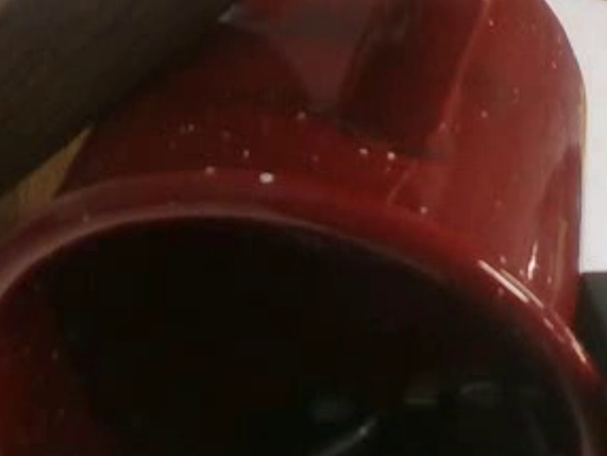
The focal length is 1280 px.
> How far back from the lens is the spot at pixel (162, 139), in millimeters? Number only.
160
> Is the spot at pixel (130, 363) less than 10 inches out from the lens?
Yep
